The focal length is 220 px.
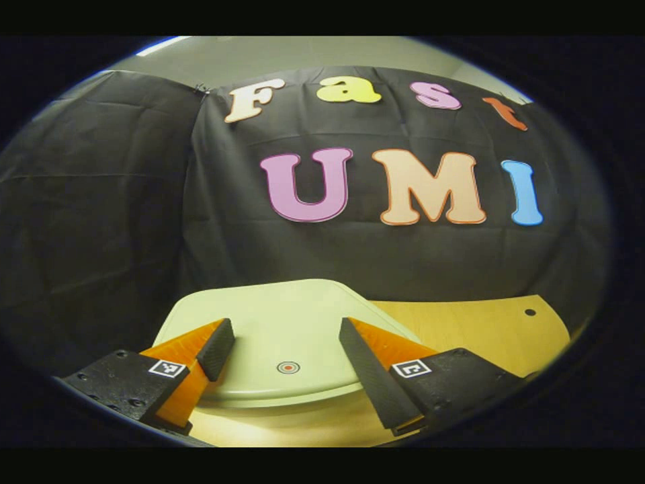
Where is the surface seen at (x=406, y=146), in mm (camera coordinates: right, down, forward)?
(275, -335, 571)

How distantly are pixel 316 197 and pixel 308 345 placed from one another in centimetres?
57.7

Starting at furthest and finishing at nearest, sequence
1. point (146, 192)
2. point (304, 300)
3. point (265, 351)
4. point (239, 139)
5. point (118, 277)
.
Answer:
point (239, 139)
point (146, 192)
point (118, 277)
point (304, 300)
point (265, 351)

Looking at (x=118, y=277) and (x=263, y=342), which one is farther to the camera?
(x=118, y=277)

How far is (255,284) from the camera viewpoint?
828mm

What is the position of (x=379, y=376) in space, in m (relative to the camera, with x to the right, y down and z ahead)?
(0.029, 0.069, 0.076)

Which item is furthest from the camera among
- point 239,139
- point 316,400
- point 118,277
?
point 239,139

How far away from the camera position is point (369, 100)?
0.576m

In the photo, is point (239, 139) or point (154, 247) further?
point (239, 139)

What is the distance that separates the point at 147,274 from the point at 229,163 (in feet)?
1.847

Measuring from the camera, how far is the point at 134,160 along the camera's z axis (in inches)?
16.95

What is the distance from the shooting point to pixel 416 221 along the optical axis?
60.0cm

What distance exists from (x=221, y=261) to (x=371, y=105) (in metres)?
0.906

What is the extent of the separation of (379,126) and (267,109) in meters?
0.428

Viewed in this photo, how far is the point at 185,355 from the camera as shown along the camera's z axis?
7.9cm

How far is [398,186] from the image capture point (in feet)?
1.929

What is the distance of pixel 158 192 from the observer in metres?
0.564

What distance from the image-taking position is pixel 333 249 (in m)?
0.694

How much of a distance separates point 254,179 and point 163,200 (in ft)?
1.165

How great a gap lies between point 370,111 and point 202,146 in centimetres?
68.8

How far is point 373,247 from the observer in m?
0.658

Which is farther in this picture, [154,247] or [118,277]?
[154,247]

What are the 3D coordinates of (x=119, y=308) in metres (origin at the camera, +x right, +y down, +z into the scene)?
(-0.624, 0.241, 0.400)
